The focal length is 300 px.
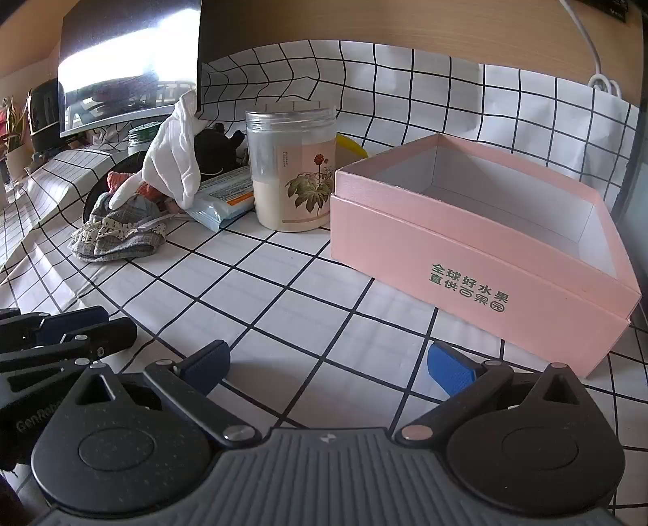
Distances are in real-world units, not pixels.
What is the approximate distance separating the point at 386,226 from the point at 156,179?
22.5cm

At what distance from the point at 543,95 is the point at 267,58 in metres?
0.374

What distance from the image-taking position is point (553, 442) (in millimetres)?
41

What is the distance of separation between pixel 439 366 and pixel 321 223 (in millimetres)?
164

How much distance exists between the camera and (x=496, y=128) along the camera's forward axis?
29.0 centimetres

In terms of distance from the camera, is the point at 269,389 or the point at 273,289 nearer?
the point at 269,389

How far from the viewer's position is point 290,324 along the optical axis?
174mm

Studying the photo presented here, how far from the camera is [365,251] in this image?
19.6 cm

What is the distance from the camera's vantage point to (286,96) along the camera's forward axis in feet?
1.222

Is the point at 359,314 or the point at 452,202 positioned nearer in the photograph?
the point at 359,314

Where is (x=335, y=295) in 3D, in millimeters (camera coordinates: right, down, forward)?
(5, 13, 193)

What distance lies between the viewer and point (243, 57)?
0.361 meters

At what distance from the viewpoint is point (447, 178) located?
0.306 meters

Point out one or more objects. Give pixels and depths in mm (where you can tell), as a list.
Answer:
- clear jar (292,170)
- dark screen (130,61): 351 mm
- open pink box (466,251): 148 mm

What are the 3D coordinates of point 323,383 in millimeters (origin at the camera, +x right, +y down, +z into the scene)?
(-2, 54, 143)

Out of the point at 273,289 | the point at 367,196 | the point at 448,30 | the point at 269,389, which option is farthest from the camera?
the point at 448,30

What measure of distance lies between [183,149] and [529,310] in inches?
11.87

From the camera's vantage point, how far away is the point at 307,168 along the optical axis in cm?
21.7
